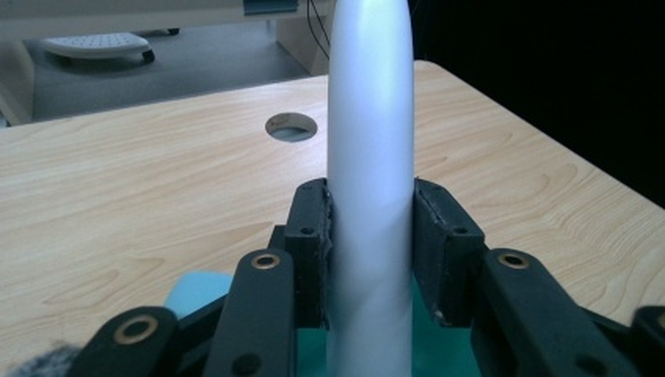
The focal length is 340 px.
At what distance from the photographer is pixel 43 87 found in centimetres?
137.1

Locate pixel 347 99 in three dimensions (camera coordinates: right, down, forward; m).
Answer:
(0.004, -0.024, 0.092)

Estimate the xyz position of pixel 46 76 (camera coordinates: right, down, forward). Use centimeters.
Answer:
(-121.7, -47.8, 143.4)

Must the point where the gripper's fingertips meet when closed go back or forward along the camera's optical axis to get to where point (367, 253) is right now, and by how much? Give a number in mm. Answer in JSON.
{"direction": "back", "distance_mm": 23}

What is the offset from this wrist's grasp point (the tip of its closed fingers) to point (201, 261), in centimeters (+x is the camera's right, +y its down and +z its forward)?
(-9.2, 3.8, 10.1)

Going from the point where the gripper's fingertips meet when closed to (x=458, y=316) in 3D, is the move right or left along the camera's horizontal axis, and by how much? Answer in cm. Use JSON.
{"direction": "right", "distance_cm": 2.0}

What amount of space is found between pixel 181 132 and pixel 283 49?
5.535 ft

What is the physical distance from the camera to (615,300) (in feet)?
0.727

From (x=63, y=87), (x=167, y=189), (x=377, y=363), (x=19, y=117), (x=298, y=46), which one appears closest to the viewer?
(x=377, y=363)

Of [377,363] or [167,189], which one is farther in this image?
[167,189]

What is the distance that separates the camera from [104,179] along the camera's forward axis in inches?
10.09

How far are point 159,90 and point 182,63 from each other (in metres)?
0.263

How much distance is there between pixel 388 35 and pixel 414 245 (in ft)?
0.190

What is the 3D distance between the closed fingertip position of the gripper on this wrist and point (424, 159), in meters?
0.213

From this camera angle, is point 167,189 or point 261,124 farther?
point 261,124

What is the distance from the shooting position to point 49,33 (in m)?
0.997

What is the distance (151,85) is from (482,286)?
5.480 ft

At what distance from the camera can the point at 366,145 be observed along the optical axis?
9.1 centimetres

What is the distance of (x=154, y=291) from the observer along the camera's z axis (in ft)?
0.648

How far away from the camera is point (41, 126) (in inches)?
11.50

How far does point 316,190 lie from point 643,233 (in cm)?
30.7

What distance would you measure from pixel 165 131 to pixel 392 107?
0.895ft

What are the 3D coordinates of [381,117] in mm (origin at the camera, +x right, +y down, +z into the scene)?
(13, -19, 91)

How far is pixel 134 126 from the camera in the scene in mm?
305

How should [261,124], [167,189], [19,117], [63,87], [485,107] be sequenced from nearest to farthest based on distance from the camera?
[167,189] → [261,124] → [485,107] → [19,117] → [63,87]

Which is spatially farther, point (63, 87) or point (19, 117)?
point (63, 87)

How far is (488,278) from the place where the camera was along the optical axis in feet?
0.225
